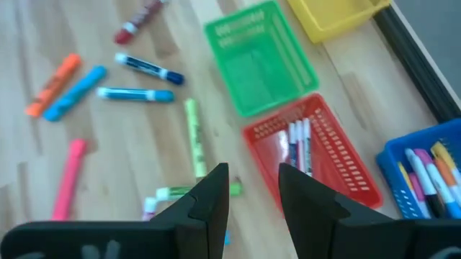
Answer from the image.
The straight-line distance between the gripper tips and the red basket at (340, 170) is 25 cm.
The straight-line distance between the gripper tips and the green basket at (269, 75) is 29 cm.
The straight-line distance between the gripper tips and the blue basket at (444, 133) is 32 cm.
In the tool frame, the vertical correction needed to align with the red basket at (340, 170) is 11 cm down.
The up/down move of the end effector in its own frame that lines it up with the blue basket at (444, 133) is 5 cm down.
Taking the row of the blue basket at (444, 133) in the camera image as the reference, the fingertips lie below it.
